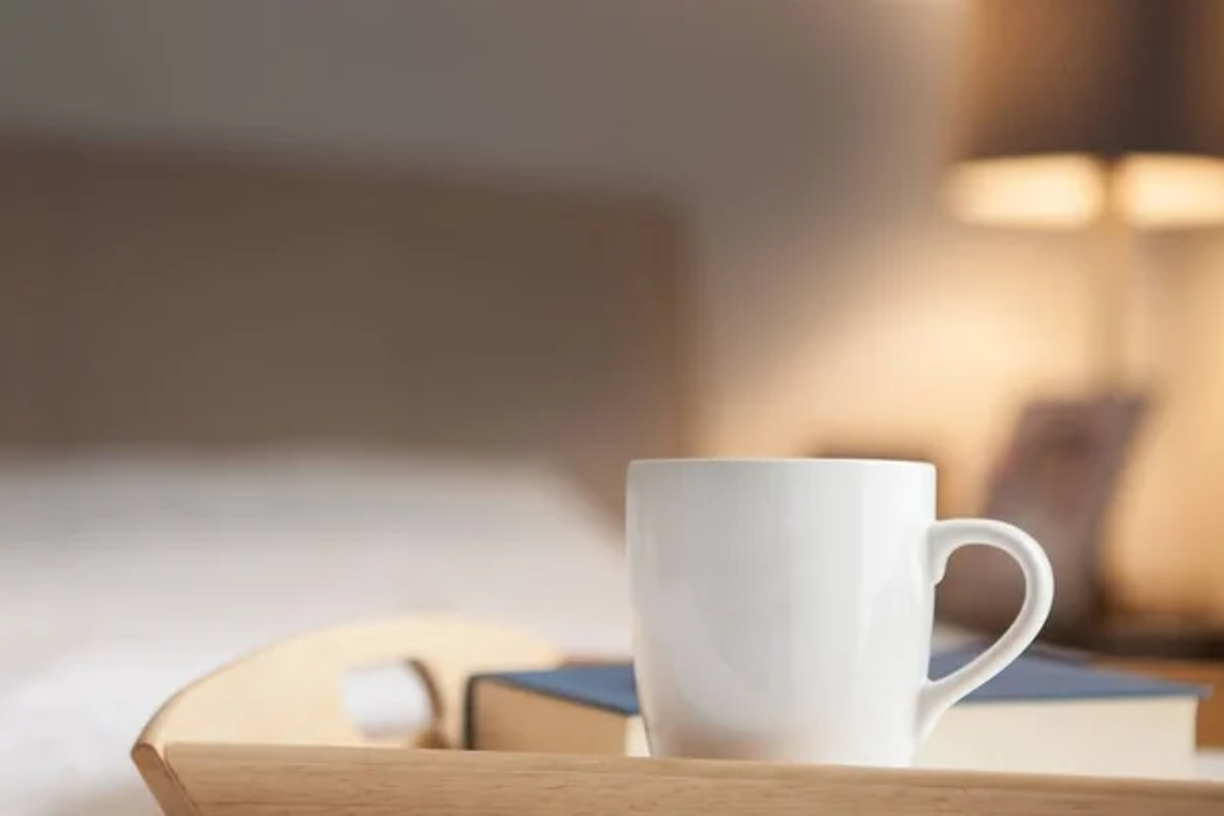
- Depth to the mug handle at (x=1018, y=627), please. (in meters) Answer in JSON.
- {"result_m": 0.67}
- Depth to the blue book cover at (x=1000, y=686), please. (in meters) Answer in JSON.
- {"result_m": 0.77}
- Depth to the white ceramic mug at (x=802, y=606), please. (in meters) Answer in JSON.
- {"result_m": 0.66}
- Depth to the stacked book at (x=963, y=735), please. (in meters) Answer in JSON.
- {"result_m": 0.75}
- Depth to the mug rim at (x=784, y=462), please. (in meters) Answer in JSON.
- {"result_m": 0.66}
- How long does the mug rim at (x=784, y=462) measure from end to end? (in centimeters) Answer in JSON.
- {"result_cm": 8}
